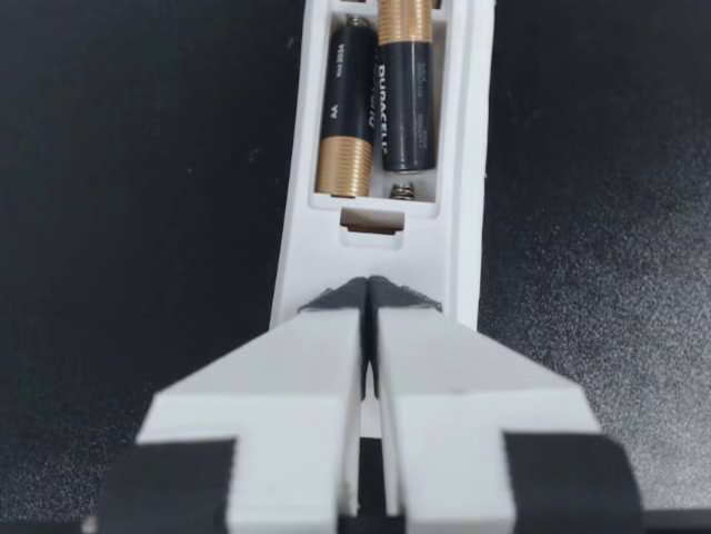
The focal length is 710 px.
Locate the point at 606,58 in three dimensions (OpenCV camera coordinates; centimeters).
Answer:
(7.4, -6.6, 22.8)

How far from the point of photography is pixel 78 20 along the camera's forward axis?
0.229 meters

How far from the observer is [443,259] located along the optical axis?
188mm

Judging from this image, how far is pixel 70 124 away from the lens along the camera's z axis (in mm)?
223

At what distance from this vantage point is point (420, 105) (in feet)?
0.631

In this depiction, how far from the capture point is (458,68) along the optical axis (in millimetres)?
203

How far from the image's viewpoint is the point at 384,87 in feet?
0.640

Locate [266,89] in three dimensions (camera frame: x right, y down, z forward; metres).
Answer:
(-0.035, -0.055, 0.226)

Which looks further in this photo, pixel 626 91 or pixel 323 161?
pixel 626 91

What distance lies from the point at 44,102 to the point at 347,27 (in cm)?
10.1

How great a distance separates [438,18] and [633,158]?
76 mm

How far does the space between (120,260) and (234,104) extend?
6.0cm

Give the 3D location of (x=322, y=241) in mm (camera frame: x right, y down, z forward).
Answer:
(-15, -6, 189)

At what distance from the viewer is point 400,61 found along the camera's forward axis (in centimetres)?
19.2

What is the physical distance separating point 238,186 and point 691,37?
15.4 cm

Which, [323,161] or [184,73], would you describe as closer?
[323,161]

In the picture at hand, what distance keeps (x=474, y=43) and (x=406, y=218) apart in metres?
0.059

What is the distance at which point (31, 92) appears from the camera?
0.737ft

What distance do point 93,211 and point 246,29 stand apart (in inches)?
2.98

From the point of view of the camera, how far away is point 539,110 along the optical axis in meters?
0.225
